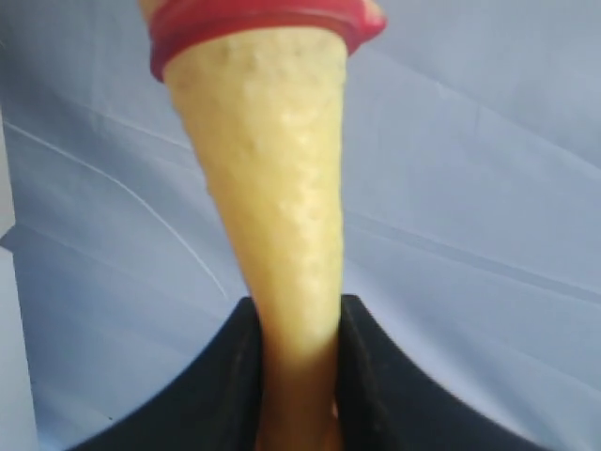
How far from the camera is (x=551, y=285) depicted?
0.513 m

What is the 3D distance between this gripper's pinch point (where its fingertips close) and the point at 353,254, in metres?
0.462

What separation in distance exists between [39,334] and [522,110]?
973mm

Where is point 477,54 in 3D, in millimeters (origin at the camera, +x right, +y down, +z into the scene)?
(150, -128, 393)

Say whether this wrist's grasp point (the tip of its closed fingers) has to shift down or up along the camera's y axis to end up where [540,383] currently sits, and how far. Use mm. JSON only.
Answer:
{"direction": "down", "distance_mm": 200}

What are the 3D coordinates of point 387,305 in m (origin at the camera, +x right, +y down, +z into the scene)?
(0.117, 0.132, 0.615)

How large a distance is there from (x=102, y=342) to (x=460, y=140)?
790 mm

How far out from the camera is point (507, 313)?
0.557m

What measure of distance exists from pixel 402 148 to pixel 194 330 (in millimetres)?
517

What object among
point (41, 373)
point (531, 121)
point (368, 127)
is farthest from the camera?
point (41, 373)

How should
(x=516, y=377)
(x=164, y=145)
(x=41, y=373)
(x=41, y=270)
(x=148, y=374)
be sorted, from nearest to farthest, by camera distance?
1. (x=164, y=145)
2. (x=516, y=377)
3. (x=41, y=270)
4. (x=148, y=374)
5. (x=41, y=373)

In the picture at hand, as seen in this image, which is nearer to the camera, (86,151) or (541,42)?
(541,42)

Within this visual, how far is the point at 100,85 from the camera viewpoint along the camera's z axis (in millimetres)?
546

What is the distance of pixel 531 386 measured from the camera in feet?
2.036

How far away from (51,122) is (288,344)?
62.1cm

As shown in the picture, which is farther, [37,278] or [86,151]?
[37,278]

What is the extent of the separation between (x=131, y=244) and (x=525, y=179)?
1.799ft

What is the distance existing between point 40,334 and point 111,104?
630 mm

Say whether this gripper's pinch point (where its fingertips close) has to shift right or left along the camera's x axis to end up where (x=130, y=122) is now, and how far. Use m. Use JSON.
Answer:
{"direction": "left", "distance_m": 0.205}

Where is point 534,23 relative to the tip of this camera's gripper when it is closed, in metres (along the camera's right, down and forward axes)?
(0.185, -0.176, 0.247)

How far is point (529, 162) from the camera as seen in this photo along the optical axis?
43.5cm

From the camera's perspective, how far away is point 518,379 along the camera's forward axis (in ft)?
2.032

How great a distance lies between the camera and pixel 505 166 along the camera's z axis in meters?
0.446

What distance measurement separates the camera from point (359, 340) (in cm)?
8.6

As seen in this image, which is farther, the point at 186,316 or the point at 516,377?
the point at 186,316

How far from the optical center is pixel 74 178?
660mm

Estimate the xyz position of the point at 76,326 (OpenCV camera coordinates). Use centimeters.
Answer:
(-43.0, 23.2, 90.3)
